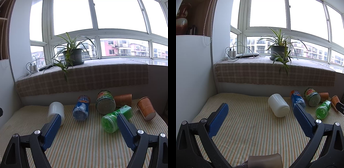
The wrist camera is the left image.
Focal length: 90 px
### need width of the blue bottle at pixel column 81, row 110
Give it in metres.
0.059m

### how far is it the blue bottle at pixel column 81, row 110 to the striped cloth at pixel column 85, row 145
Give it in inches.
5.1in

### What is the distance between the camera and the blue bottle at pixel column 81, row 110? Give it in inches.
12.3in

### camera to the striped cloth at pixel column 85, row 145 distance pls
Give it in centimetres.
23.0cm

